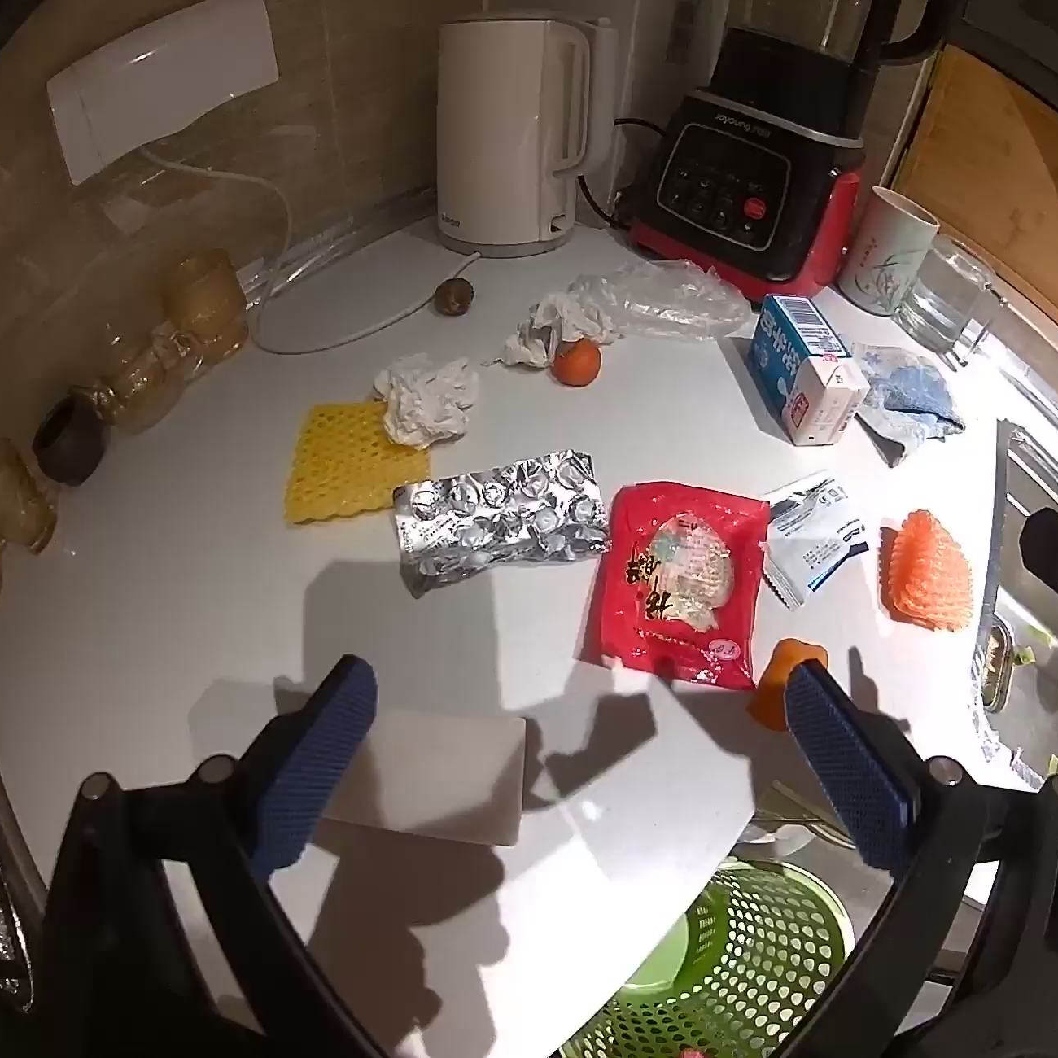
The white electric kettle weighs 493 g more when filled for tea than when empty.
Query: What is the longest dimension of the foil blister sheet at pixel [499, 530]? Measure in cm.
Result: 12.2
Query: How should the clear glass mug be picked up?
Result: Gently and upright, by its handle
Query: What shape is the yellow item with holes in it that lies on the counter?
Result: Flat and roughly rectangular
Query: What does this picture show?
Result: A gripper with two dark blue pads reaches over a cluttered white kitchen counter holding packets, crumpled tissues, a carton, a kettle and a blender.
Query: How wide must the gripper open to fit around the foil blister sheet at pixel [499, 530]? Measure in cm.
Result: 5.6
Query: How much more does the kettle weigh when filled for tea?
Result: 493 g
